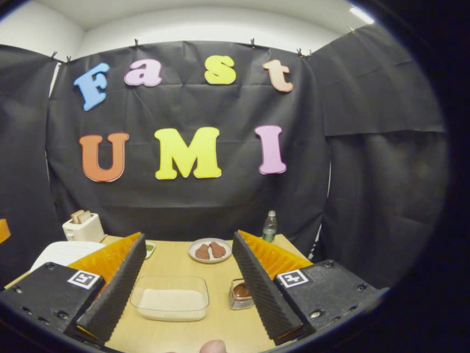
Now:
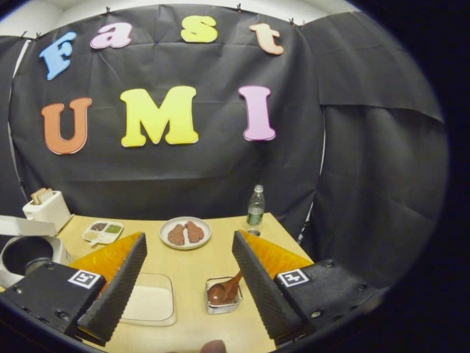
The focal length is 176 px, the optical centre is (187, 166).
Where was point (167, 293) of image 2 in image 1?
[197, 294]
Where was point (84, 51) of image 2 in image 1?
[119, 86]
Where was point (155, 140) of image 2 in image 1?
[185, 174]
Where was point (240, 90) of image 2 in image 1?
[256, 130]
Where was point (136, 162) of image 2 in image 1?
[167, 192]
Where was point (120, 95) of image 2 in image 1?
[154, 133]
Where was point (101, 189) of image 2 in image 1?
[134, 214]
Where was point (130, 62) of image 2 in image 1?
[161, 102]
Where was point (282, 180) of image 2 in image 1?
[293, 206]
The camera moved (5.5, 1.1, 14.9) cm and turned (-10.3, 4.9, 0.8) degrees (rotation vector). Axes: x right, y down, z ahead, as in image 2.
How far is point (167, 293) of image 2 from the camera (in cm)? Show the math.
In image 1: (197, 294)
Lens distortion: too large to triangulate
Estimated depth ~ 33.9 cm
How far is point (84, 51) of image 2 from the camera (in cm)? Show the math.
In image 1: (119, 86)
Lens distortion: too large to triangulate
Estimated depth ~ 62.1 cm
